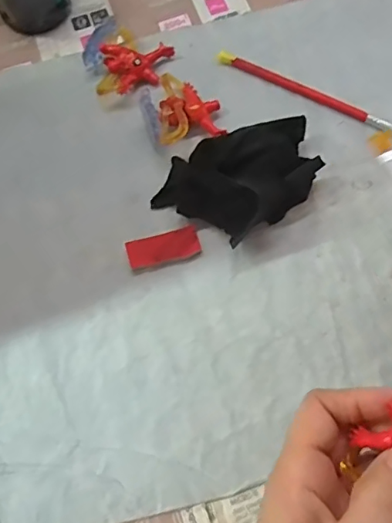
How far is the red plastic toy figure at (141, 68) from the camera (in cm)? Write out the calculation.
Endpoints: (101, 52), (175, 50)
Physical size: about 5.1 cm
Size in pixels = sqrt((175 - 101)^2 + (52 - 50)^2) = 74 px
Focal length: about 520 px
Depth = focal length * physical size / size in pixels = 520 * 5.1 / 74 = 35.8 cm
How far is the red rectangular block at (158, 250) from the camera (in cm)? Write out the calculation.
Endpoints: (128, 258), (199, 239)
Physical size: about 4.5 cm
Size in pixels = sqrt((199 - 128)^2 + (258 - 239)^2) = 73 px
Depth = focal length * physical size / size in pixels = 520 * 4.5 / 73 = 32.1 cm
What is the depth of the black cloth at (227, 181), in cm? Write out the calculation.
Endpoints: (151, 209), (306, 118)
Physical size: about 10.9 cm
Size in pixels = sqrt((306 - 151)^2 + (209 - 118)^2) = 180 px
Depth = focal length * physical size / size in pixels = 520 * 10.9 / 180 = 31.5 cm
